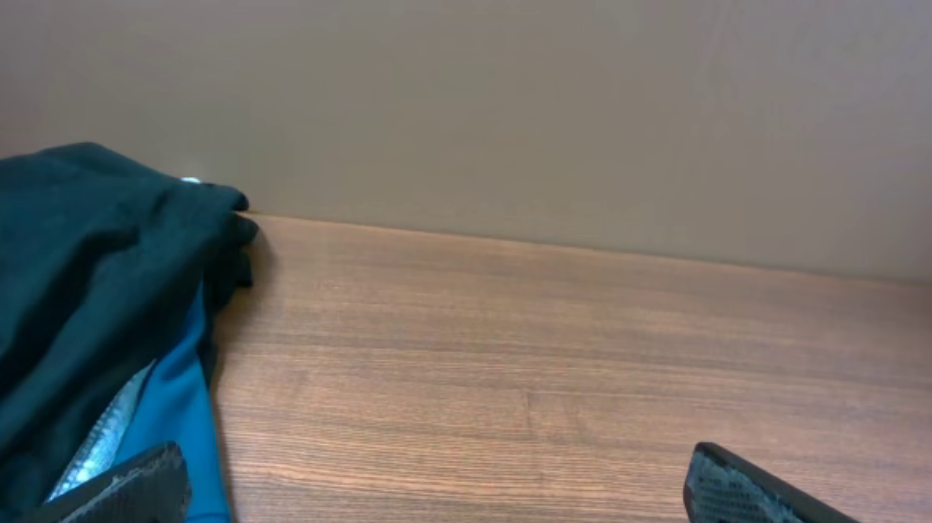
- At what distance from the camera does the deep blue garment at (175, 406) appear? Answer in a sentence.
- The deep blue garment at (175, 406) has a depth from the camera of 30.3 cm.
- How far left or right should I steer the arm to line up with the deep blue garment at (175, 406)? Answer in a sentence.
- Taken left-right from the claw, the deep blue garment at (175, 406) is located 15.8 cm to the left.
